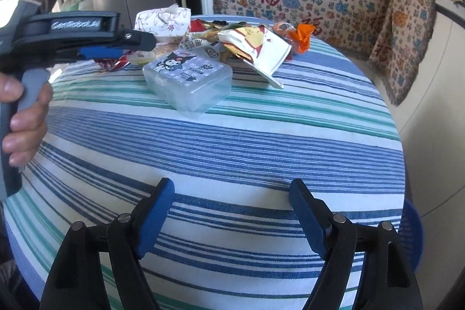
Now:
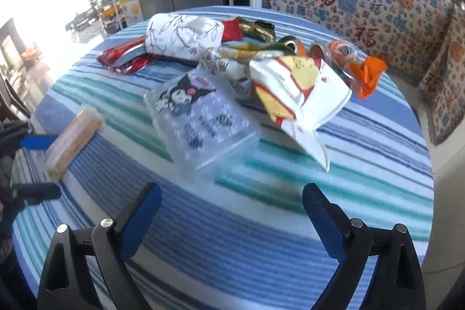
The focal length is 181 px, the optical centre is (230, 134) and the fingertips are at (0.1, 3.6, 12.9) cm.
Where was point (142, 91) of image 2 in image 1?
[132, 77]
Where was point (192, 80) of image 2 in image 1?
[177, 54]
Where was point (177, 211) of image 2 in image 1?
[181, 135]
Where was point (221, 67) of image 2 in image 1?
[197, 43]
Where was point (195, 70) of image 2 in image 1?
[178, 50]
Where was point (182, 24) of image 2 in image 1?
[162, 11]
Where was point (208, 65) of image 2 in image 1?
[186, 46]
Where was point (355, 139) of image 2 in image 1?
[303, 79]
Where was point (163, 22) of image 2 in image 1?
[147, 13]
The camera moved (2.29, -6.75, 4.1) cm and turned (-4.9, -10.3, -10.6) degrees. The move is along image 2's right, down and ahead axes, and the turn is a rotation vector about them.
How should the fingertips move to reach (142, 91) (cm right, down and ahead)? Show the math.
Match in image 1: (132, 77)
Lens distortion: too large to triangulate
Estimated depth ≈ 18.3 cm
Right of the camera ≈ -10.0 cm
Down from the camera ≈ -4.9 cm
Offset = (right, down, depth) - fingertips = (-10.0, -4.9, 18.3) - (0.1, 3.6, 12.9) = (-10.1, -8.5, 5.4) cm
Would closing now pinch that exact spot? no
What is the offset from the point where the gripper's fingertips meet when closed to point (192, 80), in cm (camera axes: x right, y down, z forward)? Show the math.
Match in image 1: (177, 54)
Lens distortion: too large to triangulate
Estimated depth ≈ 13.6 cm
Right of the camera ≈ -3.0 cm
Down from the camera ≈ -4.3 cm
Offset = (right, down, depth) - fingertips = (-3.0, -4.3, 13.6) - (0.1, 3.6, 12.9) = (-3.1, -7.9, 0.7) cm
Would closing now pinch that exact spot? no
